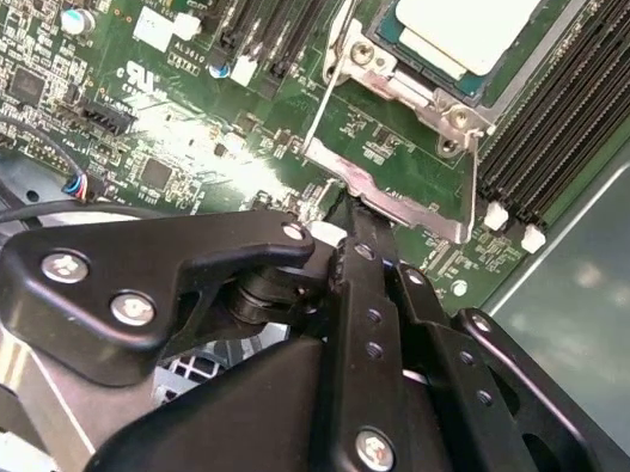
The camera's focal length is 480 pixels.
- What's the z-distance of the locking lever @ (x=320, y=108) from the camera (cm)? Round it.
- around 19 centimetres
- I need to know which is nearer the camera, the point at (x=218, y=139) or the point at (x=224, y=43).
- the point at (x=224, y=43)
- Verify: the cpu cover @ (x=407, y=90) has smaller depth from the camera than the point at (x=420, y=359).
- no
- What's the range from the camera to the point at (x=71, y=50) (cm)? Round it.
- around 19 centimetres
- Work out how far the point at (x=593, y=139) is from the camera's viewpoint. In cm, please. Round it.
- around 19 centimetres
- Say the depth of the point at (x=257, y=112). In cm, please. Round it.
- around 19 centimetres
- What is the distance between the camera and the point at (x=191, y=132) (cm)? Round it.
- around 20 centimetres
